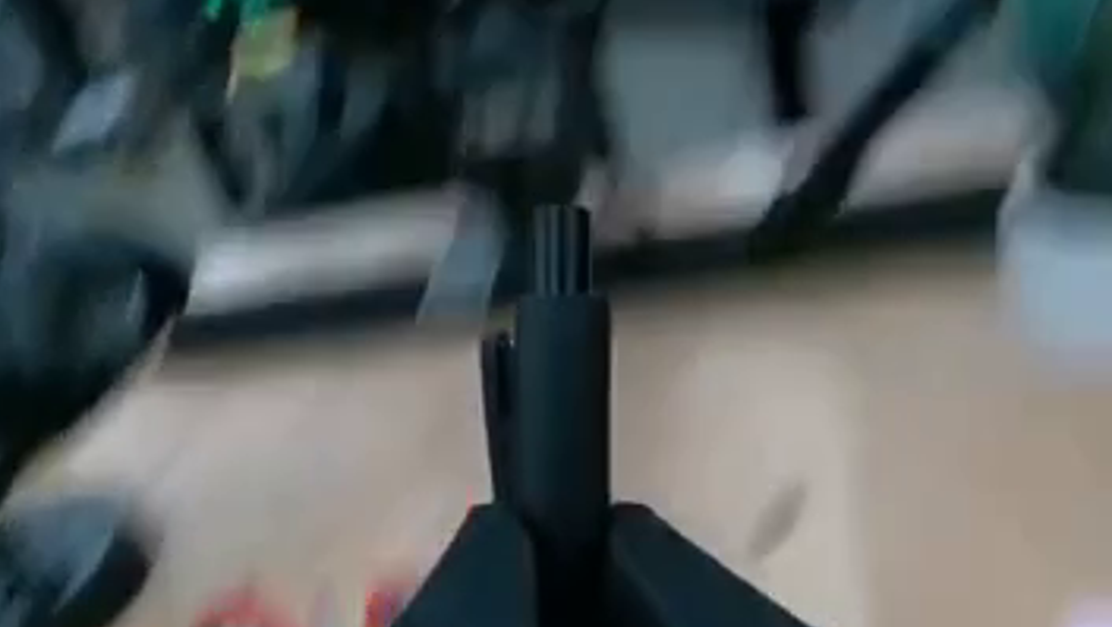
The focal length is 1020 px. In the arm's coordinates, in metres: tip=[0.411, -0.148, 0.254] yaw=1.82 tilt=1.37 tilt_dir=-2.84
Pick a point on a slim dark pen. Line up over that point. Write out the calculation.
Slim dark pen: pixel (556, 511)
Going straight down, the gripper lands at: (568, 542)
Error right in the image ≈ 0.000 m
Error up in the image ≈ -0.005 m (measured in the arm's xy plane; from this camera angle, the point appears above the landing spot)
Image right, in the arm's axes = (cos(yaw), sin(yaw)) = (cos(1.82), sin(1.82)) = (-0.247, 0.969)
Image up, in the arm's axes = (-sin(yaw), cos(yaw)) = (-0.969, -0.247)
Move = error right × image right + error up × image up = 0.000 × (-0.247, 0.969) + (-0.005) × (-0.969, -0.247) = (0.005, 0.001) m
Goal = tip + move = (0.411, -0.148) + (0.005, 0.001) = (0.416, -0.147) m
Distance to move = √(0.005² + 0.001²) = 0.005 m
Lined up already (within 0.02 m)? 0.005 < 0.02, so yes
